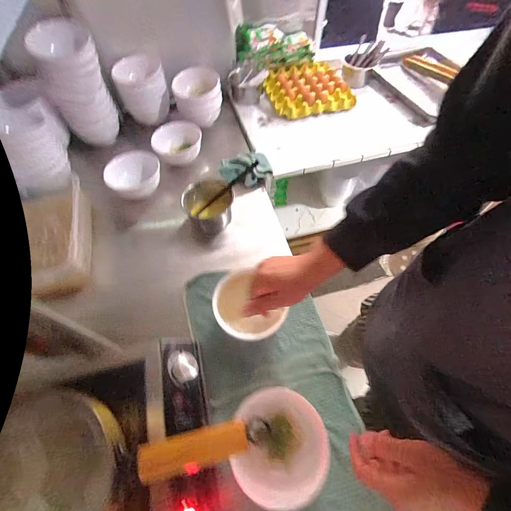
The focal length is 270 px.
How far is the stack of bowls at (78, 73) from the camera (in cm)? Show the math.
Opposite edges: (48, 19), (107, 146)
Real span ≈ 41.4 cm
Apparent span = √((107 - 48)² + (146 - 19)²) = 140 px
Distance = focal length · real span / apparent span = 270 · 41.4 / 140 = 79.8 cm
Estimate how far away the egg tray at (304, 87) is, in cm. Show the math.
Opposite edges: (267, 97), (346, 83)
Real span ≈ 31.0 cm
Apparent span = √((346 - 267)² + (97 - 83)²) = 80 px
Distance = focal length · real span / apparent span = 270 · 31.0 / 80 = 104.6 cm
